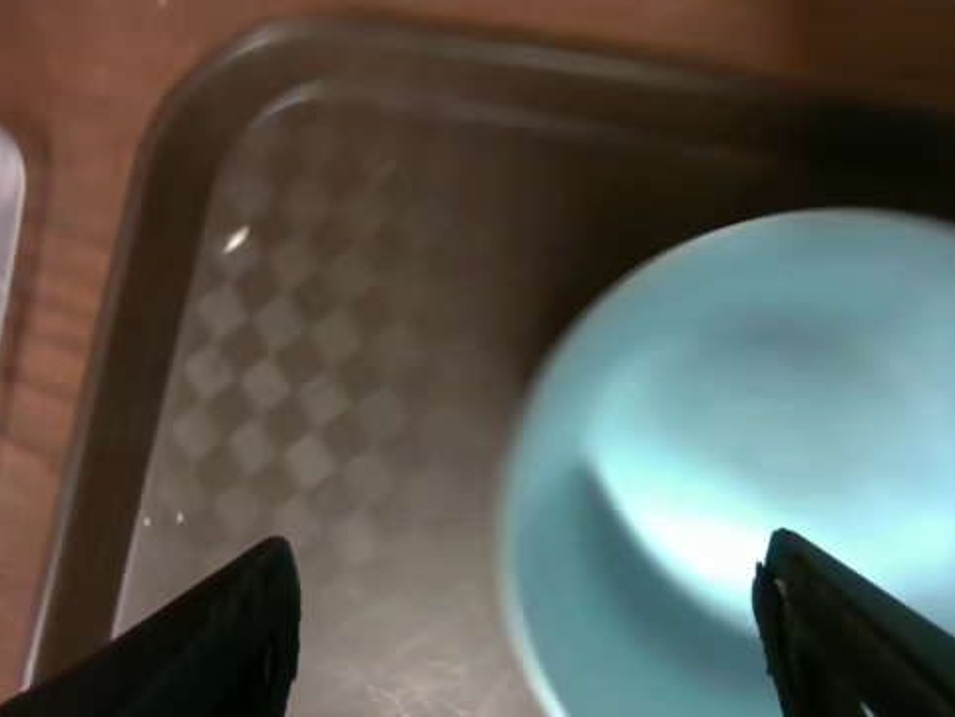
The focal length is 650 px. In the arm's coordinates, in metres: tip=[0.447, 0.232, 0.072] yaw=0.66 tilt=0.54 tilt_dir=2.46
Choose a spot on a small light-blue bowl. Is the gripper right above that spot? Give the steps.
Small light-blue bowl: pixel (844, 379)
Going straight down, the gripper lands at: (539, 548)
Offset right in the image ≈ 0.074 m
Offset up in the image ≈ 0.035 m
Image right, in the arm's axes = (cos(yaw), sin(yaw)) = (cos(0.66), sin(0.66)) = (0.790, 0.613)
Image up, in the arm's axes = (-sin(yaw), cos(yaw)) = (-0.613, 0.790)
Move = offset right × image right + offset up × image up = 0.074 × (0.790, 0.613) + 0.035 × (-0.613, 0.790) = (0.037, 0.073) m
Goal = tip + move = (0.447, 0.232) + (0.037, 0.073) = (0.484, 0.305) m
Length of the move = √(0.037² + 0.073²) = 0.082 m
Lined up (within 0.02 m)? 0.082 ≥ 0.02, so no
